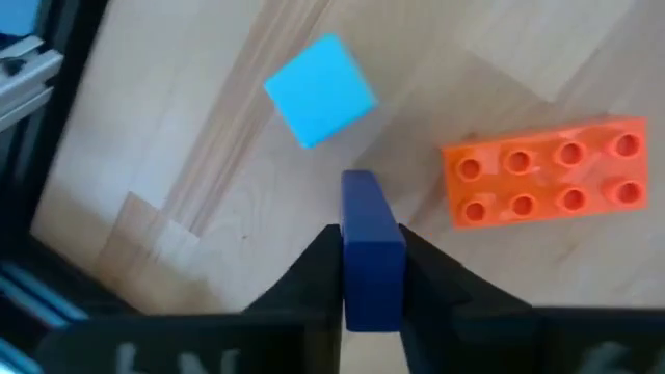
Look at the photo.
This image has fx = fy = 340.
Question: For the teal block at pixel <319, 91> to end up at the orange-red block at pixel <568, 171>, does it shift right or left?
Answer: Right.

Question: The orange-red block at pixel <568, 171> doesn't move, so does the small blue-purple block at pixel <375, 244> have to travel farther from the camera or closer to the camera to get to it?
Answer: Farther.

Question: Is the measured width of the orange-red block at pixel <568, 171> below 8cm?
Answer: Yes.

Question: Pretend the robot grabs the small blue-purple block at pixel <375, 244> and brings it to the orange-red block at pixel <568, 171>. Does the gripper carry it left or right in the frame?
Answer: Right.

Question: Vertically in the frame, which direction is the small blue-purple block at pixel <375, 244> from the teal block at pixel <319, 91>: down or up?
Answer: Down.

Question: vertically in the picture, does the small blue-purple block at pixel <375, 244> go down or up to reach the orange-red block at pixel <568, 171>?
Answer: Up.

